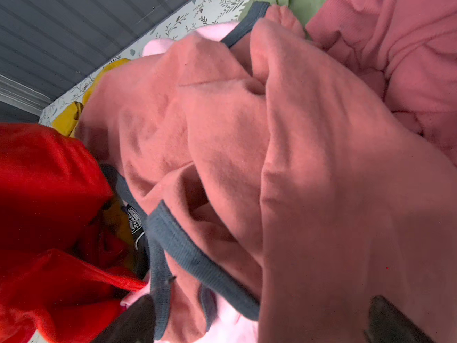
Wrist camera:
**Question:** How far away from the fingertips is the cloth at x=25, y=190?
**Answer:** 214 mm

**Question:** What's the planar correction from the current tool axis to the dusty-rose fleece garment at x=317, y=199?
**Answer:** Right: 28 mm; up: 24 mm

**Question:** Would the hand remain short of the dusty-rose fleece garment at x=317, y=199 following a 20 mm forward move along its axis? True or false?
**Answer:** True

